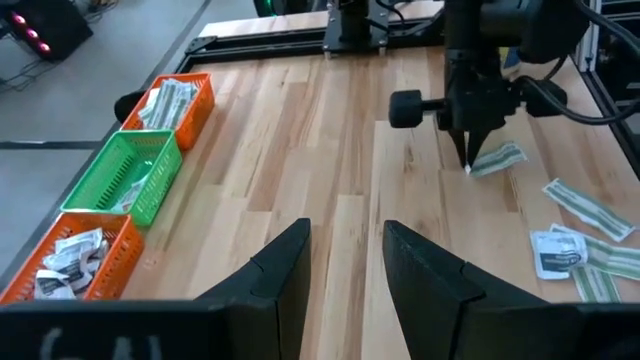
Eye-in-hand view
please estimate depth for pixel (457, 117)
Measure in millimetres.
Approximately 359 mm

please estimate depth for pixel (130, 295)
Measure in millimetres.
Approximately 399 mm

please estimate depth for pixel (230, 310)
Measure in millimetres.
Approximately 36 mm

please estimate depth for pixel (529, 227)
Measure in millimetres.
Approximately 366 mm

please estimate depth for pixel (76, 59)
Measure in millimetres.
Approximately 2809 mm

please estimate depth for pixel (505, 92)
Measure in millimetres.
Approximately 346 mm

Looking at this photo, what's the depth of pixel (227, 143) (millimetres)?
Approximately 540 mm

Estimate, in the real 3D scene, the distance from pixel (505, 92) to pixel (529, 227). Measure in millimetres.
Approximately 155 mm

